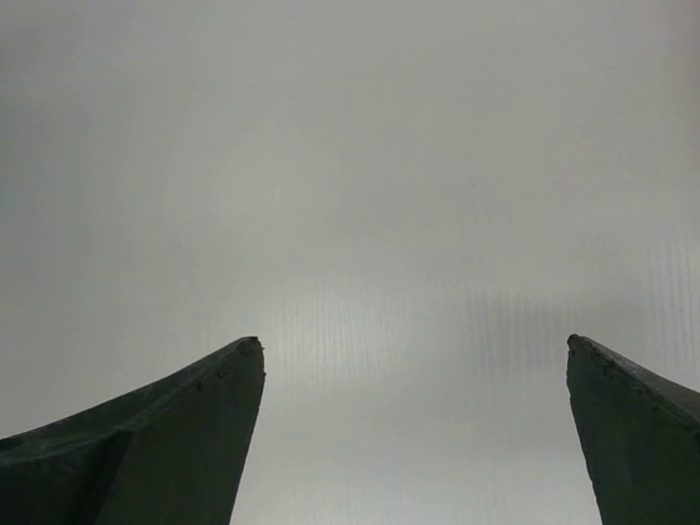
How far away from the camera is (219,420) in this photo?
121 mm

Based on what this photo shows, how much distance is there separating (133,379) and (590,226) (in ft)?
1.106

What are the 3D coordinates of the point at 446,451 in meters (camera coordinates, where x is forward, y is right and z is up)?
(0.318, 0.058, -0.112)

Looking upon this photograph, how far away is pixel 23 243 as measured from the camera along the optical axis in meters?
0.479

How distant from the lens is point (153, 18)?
430 millimetres

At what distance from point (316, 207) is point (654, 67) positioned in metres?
0.219

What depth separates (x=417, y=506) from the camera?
0.324 metres

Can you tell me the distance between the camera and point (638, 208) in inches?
10.96

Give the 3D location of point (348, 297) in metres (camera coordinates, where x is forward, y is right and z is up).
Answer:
(0.350, 0.000, -0.022)

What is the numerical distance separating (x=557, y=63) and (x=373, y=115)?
0.384 ft

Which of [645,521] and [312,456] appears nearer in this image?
[645,521]

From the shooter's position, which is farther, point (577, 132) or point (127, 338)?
point (127, 338)

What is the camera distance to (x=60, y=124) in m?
0.467

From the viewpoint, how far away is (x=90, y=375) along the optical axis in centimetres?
44.0

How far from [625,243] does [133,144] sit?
14.06 inches

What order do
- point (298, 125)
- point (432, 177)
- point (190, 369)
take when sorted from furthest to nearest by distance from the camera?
point (298, 125), point (432, 177), point (190, 369)

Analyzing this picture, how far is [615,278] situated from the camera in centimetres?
28.2

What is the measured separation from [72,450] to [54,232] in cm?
43.9

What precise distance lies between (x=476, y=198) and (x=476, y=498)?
175 millimetres

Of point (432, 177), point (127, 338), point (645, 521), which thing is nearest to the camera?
point (645, 521)

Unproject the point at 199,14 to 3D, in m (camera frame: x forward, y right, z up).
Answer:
(0.412, -0.109, 0.182)

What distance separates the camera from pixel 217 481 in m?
0.119

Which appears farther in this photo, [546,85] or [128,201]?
[128,201]
